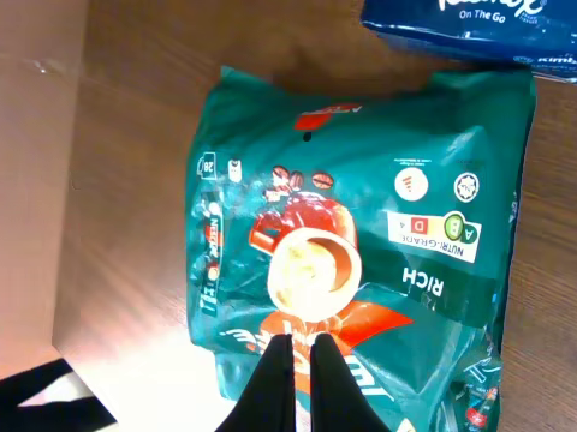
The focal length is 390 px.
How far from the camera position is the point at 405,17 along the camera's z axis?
0.586 feet

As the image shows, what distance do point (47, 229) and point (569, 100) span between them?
553 millimetres

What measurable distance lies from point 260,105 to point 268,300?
0.120m

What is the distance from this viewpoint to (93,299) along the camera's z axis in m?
0.484

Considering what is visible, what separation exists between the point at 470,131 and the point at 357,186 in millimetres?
55

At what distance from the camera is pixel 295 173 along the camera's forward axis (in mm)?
205

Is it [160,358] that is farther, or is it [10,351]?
[10,351]

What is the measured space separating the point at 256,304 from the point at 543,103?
0.189m

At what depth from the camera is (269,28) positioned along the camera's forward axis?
0.292 meters

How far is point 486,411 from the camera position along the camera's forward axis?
0.179 m

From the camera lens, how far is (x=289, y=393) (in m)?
0.073

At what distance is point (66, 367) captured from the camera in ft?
1.813

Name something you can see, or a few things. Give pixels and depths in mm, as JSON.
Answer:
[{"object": "green foil coffee pouch", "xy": [348, 241], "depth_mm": 194}, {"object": "blue tissue pack", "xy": [516, 37], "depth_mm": 154}]

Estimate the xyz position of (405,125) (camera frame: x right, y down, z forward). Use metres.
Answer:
(0.054, -0.042, 0.177)

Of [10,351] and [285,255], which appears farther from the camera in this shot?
[10,351]

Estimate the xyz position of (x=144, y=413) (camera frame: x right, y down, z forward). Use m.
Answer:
(-0.158, 0.219, 0.438)

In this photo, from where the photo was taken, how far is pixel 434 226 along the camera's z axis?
167mm
